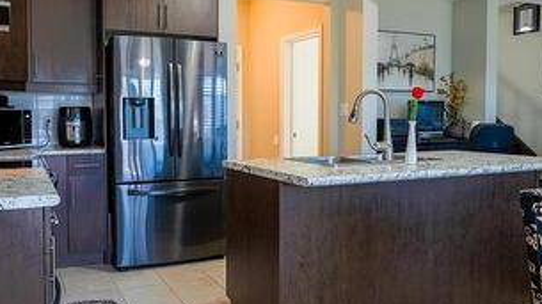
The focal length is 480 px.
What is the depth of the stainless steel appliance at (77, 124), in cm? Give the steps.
Edges: (75, 106), (75, 147)
Actual span ≈ 32.8 cm
Span in pixels = 147 − 106 = 41 px
Distance = focal length × actual span / span in pixels = 480 × 32.8 / 41 = 384.0 cm
